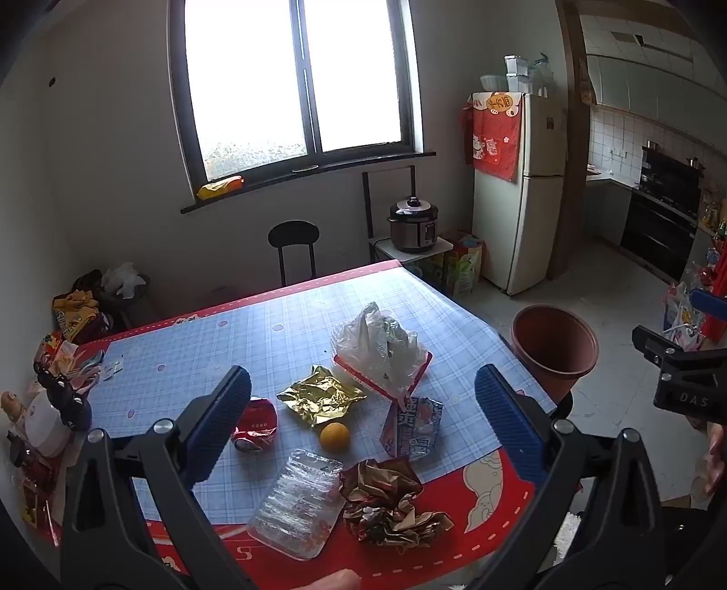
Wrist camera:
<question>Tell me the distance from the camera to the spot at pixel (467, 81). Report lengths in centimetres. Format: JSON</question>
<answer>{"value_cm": 144}</answer>
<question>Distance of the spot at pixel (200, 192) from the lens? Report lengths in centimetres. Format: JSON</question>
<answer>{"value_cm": 120}</answer>
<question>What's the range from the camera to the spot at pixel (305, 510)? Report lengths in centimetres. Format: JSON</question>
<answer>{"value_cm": 29}</answer>
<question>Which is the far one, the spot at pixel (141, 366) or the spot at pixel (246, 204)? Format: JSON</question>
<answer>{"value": "spot at pixel (246, 204)"}</answer>
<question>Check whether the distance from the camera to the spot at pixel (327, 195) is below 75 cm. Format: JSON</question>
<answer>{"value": false}</answer>
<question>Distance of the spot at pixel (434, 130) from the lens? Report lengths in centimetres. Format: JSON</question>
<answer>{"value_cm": 159}</answer>
